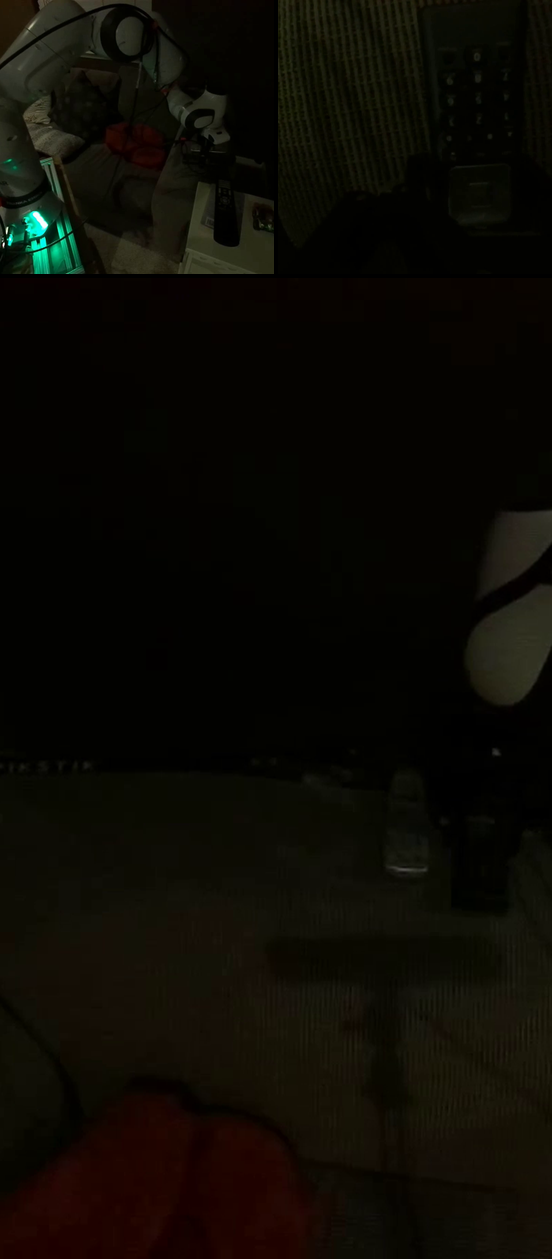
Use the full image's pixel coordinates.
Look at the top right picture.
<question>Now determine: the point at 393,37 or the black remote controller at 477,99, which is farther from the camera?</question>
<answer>That's the point at 393,37.</answer>
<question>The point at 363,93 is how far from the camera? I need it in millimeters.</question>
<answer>Estimated at 167 millimeters.</answer>
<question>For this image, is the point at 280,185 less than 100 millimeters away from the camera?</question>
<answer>Nope</answer>
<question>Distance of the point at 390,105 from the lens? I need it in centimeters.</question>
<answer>16.5 centimeters.</answer>
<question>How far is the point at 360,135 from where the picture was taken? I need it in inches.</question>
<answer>Roughly 6.6 inches.</answer>
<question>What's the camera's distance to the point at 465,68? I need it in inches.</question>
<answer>The depth is 5.2 inches.</answer>
